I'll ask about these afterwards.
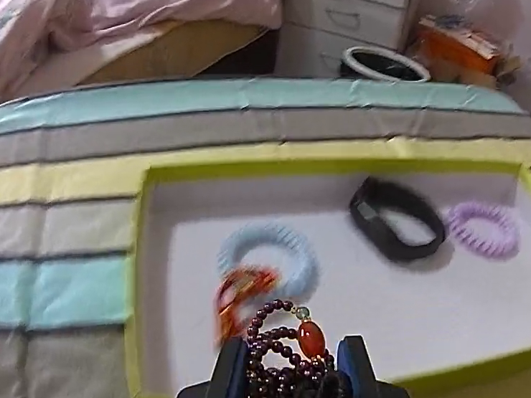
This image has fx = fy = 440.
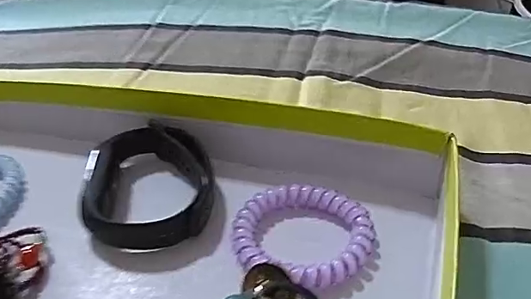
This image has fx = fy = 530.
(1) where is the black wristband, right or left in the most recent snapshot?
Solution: left
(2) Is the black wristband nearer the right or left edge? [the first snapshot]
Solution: right
